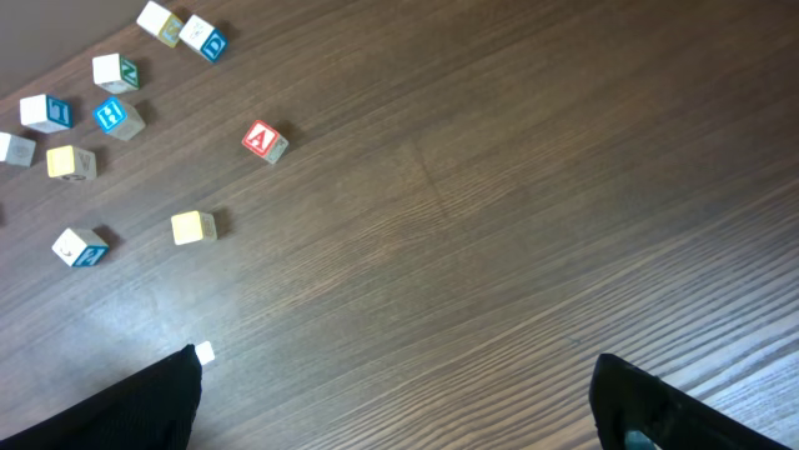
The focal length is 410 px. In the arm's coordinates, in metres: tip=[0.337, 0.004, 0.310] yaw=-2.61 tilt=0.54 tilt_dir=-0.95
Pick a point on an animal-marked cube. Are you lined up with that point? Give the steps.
Animal-marked cube: pixel (265, 141)
Where the gripper would land: (415, 293)
Gap right in the image ~ -0.153 m
Gap up in the image ~ 0.154 m
Image right, in the arm's axes = (cos(yaw), sin(yaw)) = (cos(-2.61), sin(-2.61)) = (-0.862, -0.507)
Image up, in the arm's axes = (-sin(yaw), cos(yaw)) = (0.507, -0.862)
Move = gap right * image right + gap up * image up = -0.153 * (-0.862, -0.507) + 0.154 * (0.507, -0.862) = (0.210, -0.055) m
New position = tip + move = (0.337, 0.004) + (0.210, -0.055) = (0.547, -0.051) m
Length of the move = sqrt(0.210**2 + (-0.055)**2) = 0.217 m
Lined up (within 0.02 m)? 0.217 >= 0.02, so no
